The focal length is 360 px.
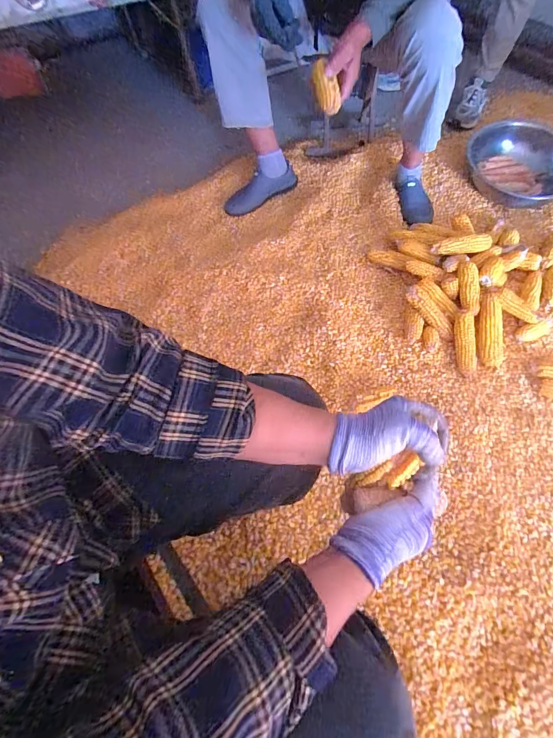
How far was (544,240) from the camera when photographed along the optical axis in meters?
0.938

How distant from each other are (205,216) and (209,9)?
22.43 inches

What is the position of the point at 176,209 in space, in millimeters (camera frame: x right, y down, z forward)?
(-319, -550, 1227)

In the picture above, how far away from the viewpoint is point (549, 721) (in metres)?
0.524

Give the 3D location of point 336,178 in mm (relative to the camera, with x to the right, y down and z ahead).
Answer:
(221, -688, 1189)

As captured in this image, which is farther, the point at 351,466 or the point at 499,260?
the point at 499,260

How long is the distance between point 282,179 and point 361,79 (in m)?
0.828

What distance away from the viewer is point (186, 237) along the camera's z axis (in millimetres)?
1118

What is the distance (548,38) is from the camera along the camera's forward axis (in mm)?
1240

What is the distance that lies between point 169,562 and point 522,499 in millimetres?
618

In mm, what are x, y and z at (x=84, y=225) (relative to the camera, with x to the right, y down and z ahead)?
(-573, -464, 1184)

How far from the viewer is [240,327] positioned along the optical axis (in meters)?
0.944

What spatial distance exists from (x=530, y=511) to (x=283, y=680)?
59.8 cm

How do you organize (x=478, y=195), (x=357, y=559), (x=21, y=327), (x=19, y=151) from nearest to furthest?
(x=21, y=327), (x=357, y=559), (x=478, y=195), (x=19, y=151)

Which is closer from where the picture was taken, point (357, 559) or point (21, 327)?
point (21, 327)

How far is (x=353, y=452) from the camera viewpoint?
342 millimetres

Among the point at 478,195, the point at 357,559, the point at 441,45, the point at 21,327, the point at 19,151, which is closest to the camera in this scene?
the point at 21,327

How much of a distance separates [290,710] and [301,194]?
1.251 metres

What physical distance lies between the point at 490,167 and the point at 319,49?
0.706 m

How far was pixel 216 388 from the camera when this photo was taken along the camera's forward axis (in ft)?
1.104

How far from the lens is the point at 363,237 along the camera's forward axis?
1.037 metres

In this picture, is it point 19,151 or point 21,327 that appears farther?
point 19,151

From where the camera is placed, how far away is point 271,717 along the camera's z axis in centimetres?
25.7
